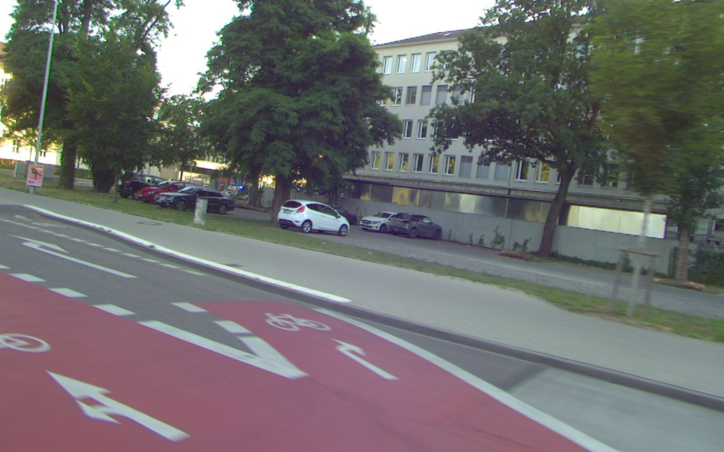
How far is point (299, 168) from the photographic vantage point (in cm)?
2789

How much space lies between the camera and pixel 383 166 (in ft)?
178

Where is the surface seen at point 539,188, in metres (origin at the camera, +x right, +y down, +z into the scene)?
(14.63, -3.00, 43.37)

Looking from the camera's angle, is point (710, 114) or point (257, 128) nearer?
point (710, 114)

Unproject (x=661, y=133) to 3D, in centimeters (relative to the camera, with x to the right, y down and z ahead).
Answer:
(531, -158, 924)

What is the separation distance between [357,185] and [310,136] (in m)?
20.0

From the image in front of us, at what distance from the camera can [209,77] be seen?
4667cm

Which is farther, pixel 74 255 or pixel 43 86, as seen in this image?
pixel 43 86

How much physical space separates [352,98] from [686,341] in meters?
20.3

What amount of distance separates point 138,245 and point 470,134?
28156 millimetres

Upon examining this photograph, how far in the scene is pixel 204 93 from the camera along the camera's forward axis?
4636 cm

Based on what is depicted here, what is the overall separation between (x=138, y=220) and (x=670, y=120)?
15.8m

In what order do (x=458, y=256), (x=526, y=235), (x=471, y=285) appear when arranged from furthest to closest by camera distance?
(x=526, y=235) → (x=458, y=256) → (x=471, y=285)

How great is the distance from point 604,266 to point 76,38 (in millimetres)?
29820

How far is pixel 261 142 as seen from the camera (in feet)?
79.1

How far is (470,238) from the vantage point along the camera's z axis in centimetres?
3654

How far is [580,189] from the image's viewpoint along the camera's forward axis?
41.2 m

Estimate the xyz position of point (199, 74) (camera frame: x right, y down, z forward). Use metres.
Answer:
(-14.39, -12.93, 47.07)

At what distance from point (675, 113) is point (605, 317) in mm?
3754

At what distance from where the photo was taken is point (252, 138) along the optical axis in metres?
24.2

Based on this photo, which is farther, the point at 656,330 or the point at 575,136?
the point at 575,136

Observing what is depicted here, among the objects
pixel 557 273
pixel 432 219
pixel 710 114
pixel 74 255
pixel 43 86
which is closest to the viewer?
pixel 710 114

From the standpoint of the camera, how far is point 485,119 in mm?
27202
